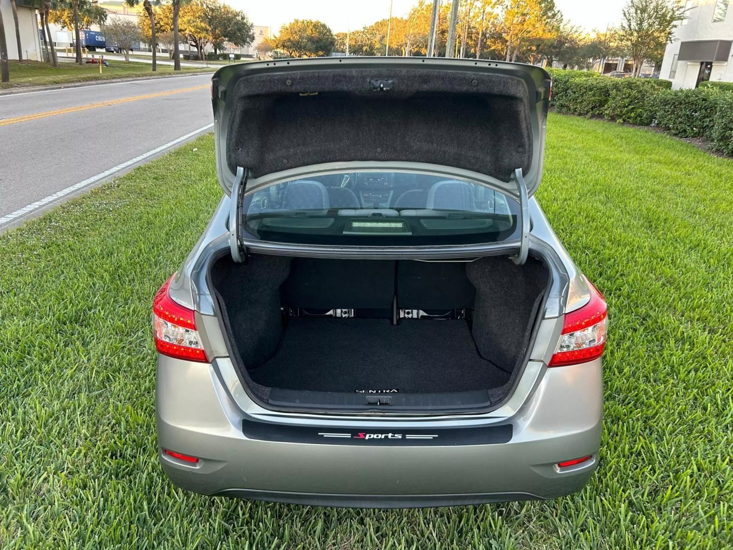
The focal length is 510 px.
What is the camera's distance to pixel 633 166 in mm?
8797

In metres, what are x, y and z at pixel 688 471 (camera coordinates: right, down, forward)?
(1.42, 0.87, 2.25)

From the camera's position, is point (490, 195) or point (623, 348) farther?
point (623, 348)

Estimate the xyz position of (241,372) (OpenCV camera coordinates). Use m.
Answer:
(-0.45, 0.35, 1.84)

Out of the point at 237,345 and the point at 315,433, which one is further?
the point at 237,345

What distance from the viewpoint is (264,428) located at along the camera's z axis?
1.74 m

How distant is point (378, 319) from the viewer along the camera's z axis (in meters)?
3.25

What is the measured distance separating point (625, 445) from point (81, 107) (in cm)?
1770

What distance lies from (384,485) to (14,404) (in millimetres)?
2103

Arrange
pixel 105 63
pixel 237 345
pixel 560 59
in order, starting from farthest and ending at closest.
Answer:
1. pixel 560 59
2. pixel 105 63
3. pixel 237 345

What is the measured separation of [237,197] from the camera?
6.95ft

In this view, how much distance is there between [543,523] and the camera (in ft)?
6.92

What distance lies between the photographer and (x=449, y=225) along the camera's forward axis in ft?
6.97

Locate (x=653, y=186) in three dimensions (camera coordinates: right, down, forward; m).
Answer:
(4.22, -1.31, 7.48)

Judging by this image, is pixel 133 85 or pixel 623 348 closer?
pixel 623 348

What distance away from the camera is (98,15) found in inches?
1672

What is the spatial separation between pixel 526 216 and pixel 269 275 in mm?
1335

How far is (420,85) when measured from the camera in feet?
6.36

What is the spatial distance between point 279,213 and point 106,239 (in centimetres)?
361

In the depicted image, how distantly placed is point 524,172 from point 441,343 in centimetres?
116

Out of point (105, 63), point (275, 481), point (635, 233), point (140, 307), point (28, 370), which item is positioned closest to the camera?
point (275, 481)

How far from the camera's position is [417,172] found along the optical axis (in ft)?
7.58

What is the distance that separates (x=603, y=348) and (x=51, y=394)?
2.73 metres
